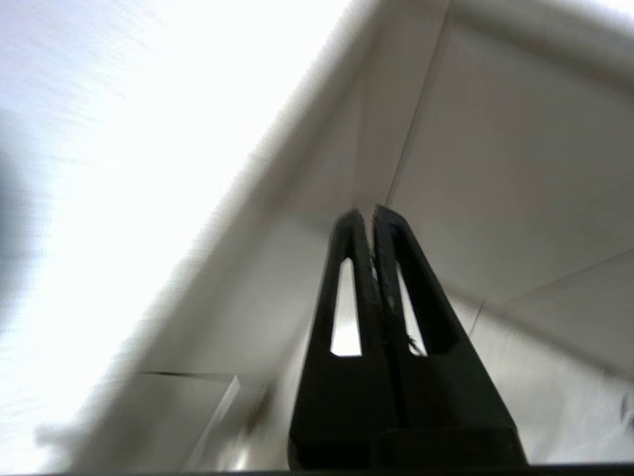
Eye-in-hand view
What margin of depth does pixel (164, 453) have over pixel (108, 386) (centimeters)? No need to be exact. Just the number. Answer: 17
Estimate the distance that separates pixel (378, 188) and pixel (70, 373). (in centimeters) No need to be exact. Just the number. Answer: 54
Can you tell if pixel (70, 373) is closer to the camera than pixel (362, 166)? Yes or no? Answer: Yes.
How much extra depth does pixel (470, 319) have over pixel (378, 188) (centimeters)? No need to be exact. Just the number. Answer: 36
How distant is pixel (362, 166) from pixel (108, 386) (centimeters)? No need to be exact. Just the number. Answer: 50
